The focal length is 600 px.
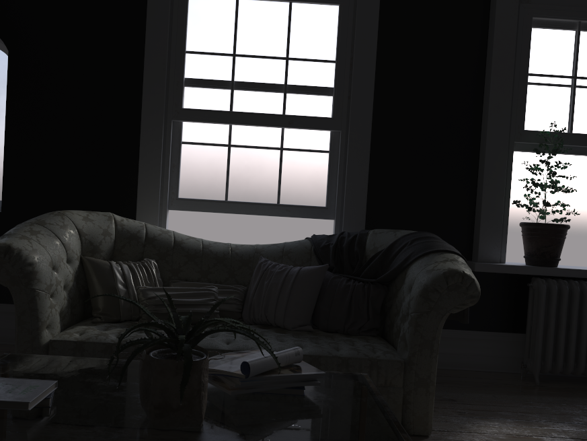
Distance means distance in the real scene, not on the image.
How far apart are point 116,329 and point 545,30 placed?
405 centimetres

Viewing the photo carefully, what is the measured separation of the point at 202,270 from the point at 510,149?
2.67 metres

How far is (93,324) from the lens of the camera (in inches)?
143

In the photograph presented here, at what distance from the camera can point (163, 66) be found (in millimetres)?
4746

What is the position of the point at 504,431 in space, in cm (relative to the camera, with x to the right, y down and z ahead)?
(123, 123, 349)

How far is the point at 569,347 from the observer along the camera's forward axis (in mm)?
4691

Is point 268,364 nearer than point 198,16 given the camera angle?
Yes

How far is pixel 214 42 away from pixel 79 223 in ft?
6.16

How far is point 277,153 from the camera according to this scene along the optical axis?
4.91 metres

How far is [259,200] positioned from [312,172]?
1.62ft

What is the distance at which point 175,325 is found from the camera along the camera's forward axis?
169 cm

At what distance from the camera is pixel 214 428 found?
5.38 ft

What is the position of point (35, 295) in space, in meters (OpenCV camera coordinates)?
(-1.42, 0.41, 3.22)

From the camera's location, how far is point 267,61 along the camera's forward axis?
15.9 feet

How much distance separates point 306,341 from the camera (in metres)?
3.48

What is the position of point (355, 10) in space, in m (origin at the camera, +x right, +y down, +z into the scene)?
(0.50, -1.68, 4.87)

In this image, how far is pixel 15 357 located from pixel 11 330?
9.38 ft

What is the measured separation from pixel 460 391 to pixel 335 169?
195cm

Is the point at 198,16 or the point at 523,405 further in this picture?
the point at 198,16

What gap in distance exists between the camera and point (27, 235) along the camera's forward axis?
3458 mm

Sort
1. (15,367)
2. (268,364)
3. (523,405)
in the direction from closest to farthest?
(268,364) → (15,367) → (523,405)

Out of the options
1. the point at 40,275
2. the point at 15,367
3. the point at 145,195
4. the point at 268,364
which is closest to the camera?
the point at 268,364

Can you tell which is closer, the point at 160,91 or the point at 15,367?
the point at 15,367
